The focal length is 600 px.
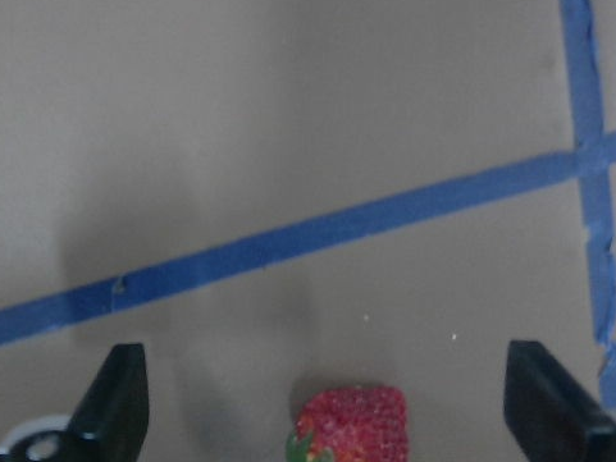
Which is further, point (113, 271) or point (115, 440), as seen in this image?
point (113, 271)

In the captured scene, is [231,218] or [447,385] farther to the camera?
[447,385]

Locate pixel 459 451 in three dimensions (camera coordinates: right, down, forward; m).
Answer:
(0.048, 0.070, 0.195)

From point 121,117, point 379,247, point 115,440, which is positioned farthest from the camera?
point 379,247

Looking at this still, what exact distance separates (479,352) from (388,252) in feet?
0.150

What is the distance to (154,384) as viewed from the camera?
0.547ft

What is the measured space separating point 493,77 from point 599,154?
4.2cm

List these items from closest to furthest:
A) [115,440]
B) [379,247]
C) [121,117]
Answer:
[115,440], [121,117], [379,247]

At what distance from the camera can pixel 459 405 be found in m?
0.190

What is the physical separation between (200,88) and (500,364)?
12.3cm

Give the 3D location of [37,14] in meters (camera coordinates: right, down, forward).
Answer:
(-0.063, -0.051, 0.136)

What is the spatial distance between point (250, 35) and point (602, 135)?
0.106 meters

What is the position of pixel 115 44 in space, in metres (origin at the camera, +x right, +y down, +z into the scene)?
(-0.046, -0.045, 0.141)

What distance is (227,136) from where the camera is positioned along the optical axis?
0.153 meters

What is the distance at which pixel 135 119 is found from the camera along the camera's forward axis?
0.482ft

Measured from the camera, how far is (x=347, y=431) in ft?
0.514

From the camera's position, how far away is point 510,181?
0.174 metres

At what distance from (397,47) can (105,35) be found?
7.4cm

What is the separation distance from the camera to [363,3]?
15.2cm

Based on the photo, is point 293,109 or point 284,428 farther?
point 284,428

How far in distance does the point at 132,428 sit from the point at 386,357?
0.079 metres

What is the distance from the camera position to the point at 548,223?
0.590ft

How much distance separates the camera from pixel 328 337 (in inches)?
6.87
